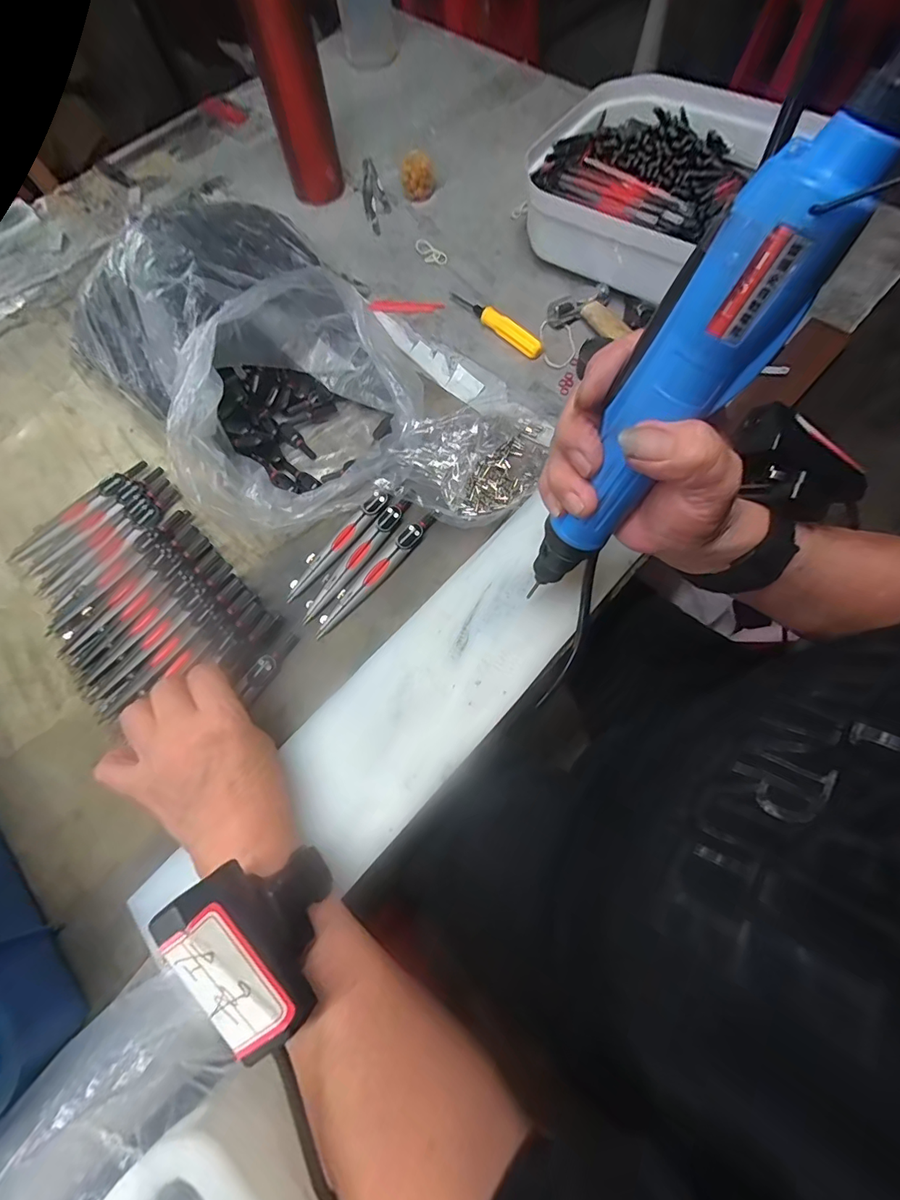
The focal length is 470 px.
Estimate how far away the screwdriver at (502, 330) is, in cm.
45.4
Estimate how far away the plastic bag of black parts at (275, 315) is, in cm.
38.9
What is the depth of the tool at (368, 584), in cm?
35.4
